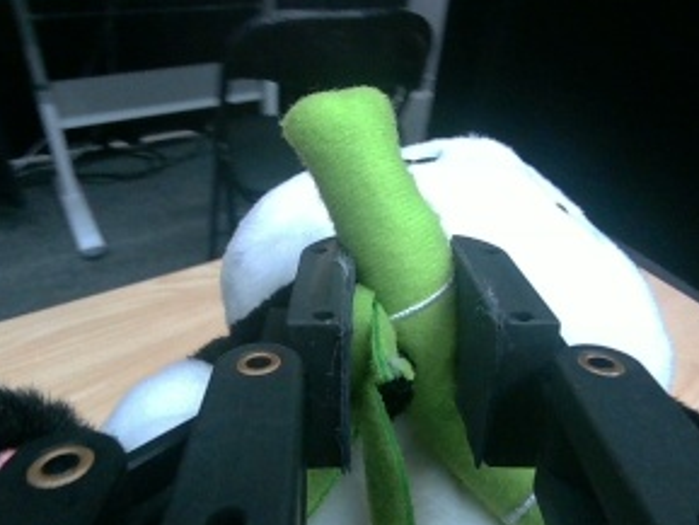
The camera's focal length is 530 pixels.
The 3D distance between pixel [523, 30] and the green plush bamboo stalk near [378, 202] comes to 51.7 inches.
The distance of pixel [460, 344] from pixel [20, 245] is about 71.3 inches.
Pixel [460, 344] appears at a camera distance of 3.6 inches.
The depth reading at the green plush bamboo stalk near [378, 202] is 3.5 inches.
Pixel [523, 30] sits 48.1 inches from the camera.
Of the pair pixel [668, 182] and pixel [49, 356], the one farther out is pixel [668, 182].
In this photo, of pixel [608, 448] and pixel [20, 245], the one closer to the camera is pixel [608, 448].
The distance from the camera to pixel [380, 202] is 3.5 inches.
